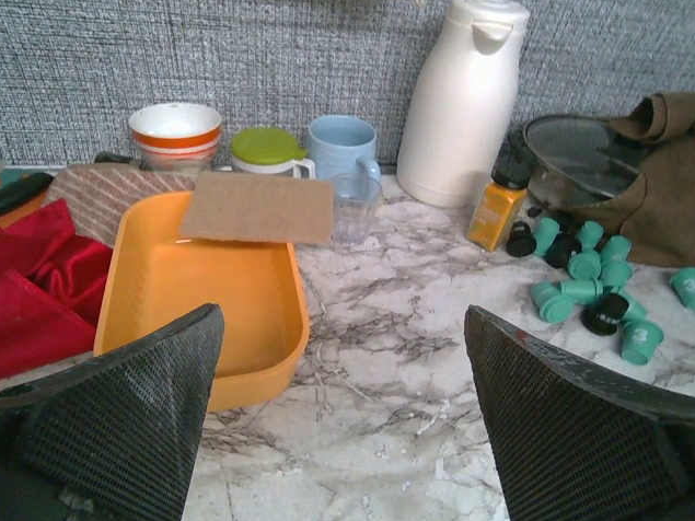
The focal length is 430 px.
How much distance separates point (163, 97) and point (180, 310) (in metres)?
0.342

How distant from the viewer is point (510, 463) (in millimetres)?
108

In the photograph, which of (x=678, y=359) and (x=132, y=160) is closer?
(x=678, y=359)

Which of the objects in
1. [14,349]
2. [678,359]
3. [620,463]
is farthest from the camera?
[678,359]

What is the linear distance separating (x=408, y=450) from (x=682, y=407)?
1.040 feet

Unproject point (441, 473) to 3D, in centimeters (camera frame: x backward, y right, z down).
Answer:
(-34.1, 7.5, 17.1)

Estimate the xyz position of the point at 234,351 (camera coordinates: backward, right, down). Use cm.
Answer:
(-39.9, -10.5, 8.5)

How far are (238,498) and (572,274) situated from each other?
1.464 feet

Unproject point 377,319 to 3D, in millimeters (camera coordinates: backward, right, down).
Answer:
(-452, 31, 62)

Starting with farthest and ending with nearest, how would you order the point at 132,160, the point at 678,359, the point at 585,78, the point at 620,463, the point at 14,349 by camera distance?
the point at 585,78 > the point at 132,160 > the point at 678,359 > the point at 14,349 > the point at 620,463

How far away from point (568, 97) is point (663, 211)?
0.289 metres

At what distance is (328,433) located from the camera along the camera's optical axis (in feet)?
1.162

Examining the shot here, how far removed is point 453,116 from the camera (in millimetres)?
530

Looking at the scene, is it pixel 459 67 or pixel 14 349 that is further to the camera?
pixel 459 67

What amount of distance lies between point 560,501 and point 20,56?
71.5cm

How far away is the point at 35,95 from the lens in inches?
22.36

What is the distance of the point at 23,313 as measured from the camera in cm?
35.0

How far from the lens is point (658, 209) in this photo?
512mm

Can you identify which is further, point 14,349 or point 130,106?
point 130,106

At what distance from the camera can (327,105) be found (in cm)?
65.4

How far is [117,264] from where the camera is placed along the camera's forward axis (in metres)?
0.376

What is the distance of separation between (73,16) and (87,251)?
1.026 feet

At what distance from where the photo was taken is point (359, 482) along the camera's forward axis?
0.329 metres
